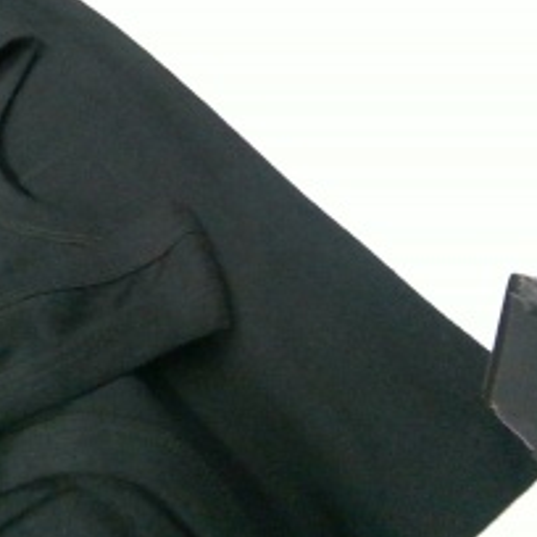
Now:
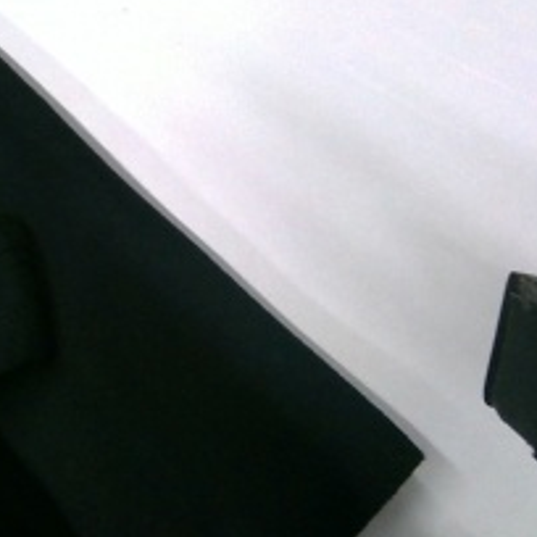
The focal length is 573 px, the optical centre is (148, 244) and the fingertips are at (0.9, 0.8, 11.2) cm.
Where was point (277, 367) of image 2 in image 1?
[432, 344]
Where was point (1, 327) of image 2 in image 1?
[190, 299]
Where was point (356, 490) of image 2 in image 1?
[515, 456]
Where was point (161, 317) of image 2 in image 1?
[324, 296]
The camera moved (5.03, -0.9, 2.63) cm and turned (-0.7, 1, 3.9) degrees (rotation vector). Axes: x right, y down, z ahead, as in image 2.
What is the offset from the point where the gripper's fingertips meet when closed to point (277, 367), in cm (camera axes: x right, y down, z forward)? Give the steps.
In image 1: (432, 344)
Lens distortion: small
Corrected for the turn = (432, 344) rotated by (0.7, -1, -3.9) degrees = (425, 317)
Shift in x = 425 - 277 = 148 px
Pixels from centre = 425 - 148 = 277 px
Depth = (focal length * move right - pixels from centre * move ahead) / shift = (573 * 5.03 - 277 * 2.63) / 148 = (2882.19 - 728.51) / 148 = 2153.68 / 148 = 14.6 cm
Right of the camera = (x - centre x) * depth / focal length = (277 - 148) * 14.6 / 573 = 3.3 cm
Down from the camera = (y - centre y) * depth / focal length = (367 - 244) * 14.6 / 573 = 3.1 cm
From the fingertips = (right, down, depth) - fingertips = (3.3, 3.1, 14.6) - (0.9, 0.8, 11.2) = (2.4, 2.3, 3.4) cm
Would the fingertips close on that exact spot? no
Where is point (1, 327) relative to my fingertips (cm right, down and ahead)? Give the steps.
In image 1: (190, 299)
Lens distortion: small
Corrected for the turn = (190, 299) rotated by (0.7, -1, -3.9) degrees = (183, 289)
Shift in x = 183 - 1 = 182 px
Pixels from centre = 183 - 148 = 35 px
Depth = (focal length * move right - pixels from centre * move ahead) / shift = (573 * 5.03 - 35 * 2.63) / 182 = (2882.19 - 92.05) / 182 = 2790.14 / 182 = 15.3 cm
Right of the camera = (x - centre x) * depth / focal length = (1 - 148) * 15.3 / 573 = -3.9 cm
Down from the camera = (y - centre y) * depth / focal length = (327 - 244) * 15.3 / 573 = 2.2 cm
From the fingertips = (right, down, depth) - fingertips = (-3.9, 2.2, 15.3) - (0.9, 0.8, 11.2) = (-4.8, 1.4, 4.1) cm
Would the fingertips close on that exact spot? no
